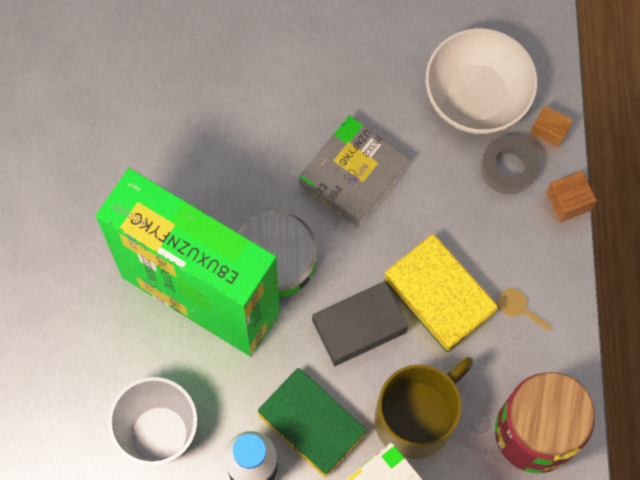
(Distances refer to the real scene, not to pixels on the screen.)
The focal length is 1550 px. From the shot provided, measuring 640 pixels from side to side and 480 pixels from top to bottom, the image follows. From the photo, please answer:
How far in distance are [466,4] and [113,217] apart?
0.512 m

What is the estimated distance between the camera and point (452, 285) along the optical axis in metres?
1.555

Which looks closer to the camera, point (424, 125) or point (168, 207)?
point (168, 207)

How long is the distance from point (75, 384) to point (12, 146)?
264mm

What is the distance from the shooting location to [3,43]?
1.655 metres

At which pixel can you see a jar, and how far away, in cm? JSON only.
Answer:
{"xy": [545, 422], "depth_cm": 143.2}

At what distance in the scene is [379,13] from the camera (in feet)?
5.481

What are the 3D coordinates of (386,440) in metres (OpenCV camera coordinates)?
(0.065, 0.195, 1.507)

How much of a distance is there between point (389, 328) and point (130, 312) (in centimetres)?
26.4

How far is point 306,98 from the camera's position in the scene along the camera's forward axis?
1642mm

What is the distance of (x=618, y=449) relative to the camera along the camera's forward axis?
2.478 m

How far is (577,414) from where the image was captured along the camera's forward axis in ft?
4.708

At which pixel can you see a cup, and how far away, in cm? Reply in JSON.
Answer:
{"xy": [152, 421], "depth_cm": 153.9}

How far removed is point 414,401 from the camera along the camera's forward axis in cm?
154.8

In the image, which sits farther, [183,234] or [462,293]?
[462,293]

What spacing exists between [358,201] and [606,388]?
1.055 metres

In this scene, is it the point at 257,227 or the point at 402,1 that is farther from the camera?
the point at 402,1

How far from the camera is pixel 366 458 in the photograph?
1535 millimetres

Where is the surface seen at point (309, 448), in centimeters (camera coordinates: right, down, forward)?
(-1.0, 20.3, 150.9)
